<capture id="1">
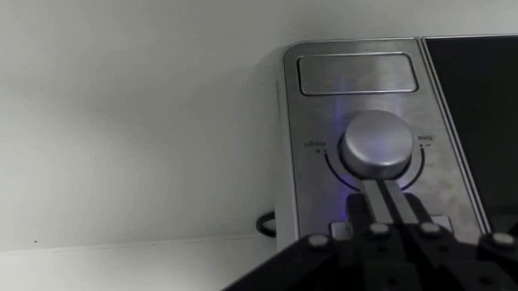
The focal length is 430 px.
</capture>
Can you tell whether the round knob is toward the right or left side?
Right.
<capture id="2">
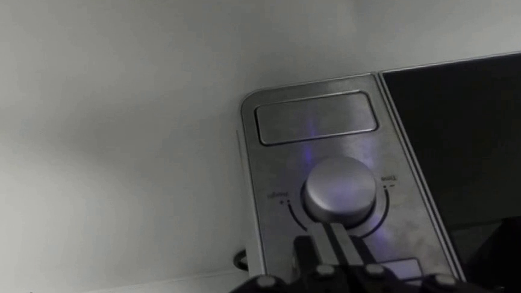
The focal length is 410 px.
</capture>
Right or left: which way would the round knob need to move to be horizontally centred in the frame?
Left.
